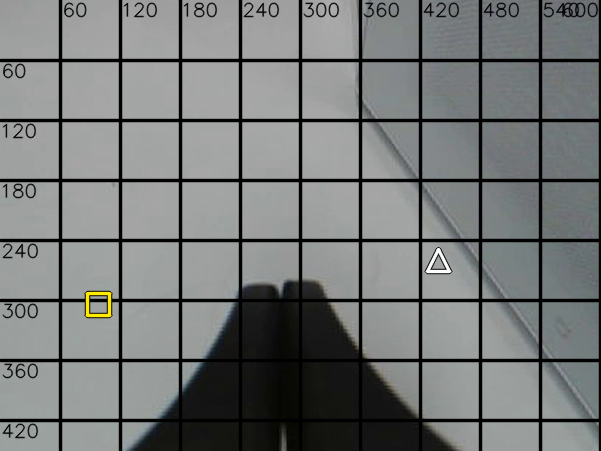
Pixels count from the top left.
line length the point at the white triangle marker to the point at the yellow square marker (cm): 16.9
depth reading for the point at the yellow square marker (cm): 35.4
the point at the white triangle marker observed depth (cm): 37.2
